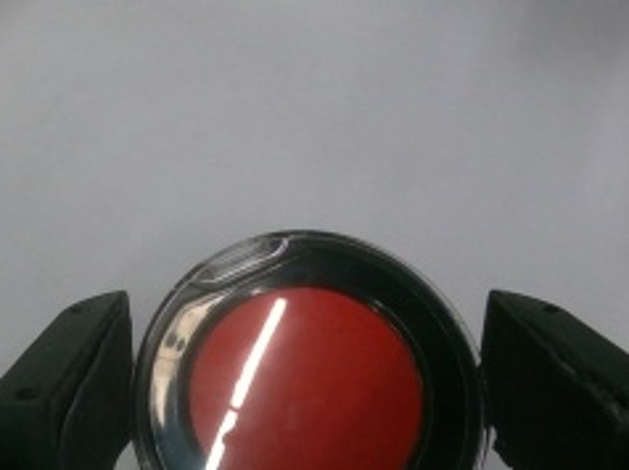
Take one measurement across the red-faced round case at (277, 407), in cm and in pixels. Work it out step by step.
Real span ~ 5.2 cm
Edges: (138, 407), (484, 407)
Apparent span = 484 - 138 = 346 px
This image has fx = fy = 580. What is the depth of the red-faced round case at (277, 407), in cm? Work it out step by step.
Distance from the camera = focal length * real span / apparent span = 580 * 5.2 / 346 = 8.7 cm
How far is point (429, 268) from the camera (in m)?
0.17
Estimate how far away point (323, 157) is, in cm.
18.1
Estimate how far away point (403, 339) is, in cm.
9.0
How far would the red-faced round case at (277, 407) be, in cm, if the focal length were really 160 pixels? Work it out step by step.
Distance from the camera = focal length * real span / apparent span = 160 * 5.2 / 346 = 2.4 cm
